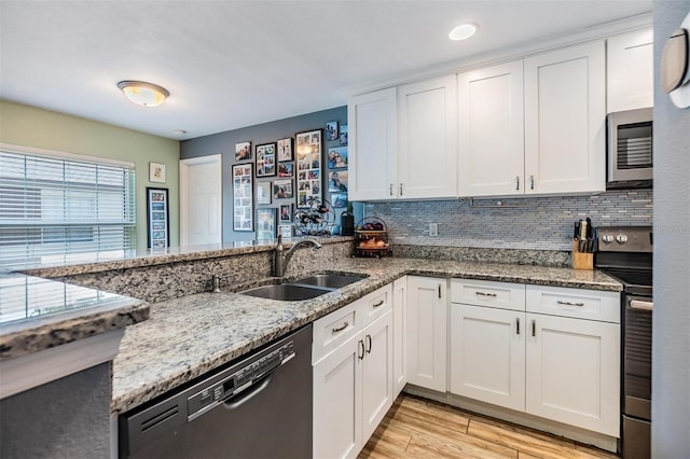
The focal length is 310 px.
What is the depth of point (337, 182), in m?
3.13
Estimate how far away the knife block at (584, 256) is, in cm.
202.1
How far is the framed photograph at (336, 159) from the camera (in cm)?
313.5
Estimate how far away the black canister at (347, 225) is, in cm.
280.7
